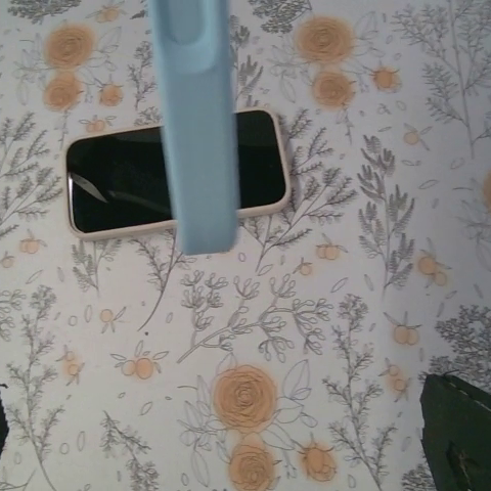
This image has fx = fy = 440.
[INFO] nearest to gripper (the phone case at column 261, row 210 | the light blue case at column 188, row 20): The light blue case
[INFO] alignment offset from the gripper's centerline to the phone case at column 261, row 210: 1.1 inches to the right and 1.1 inches down
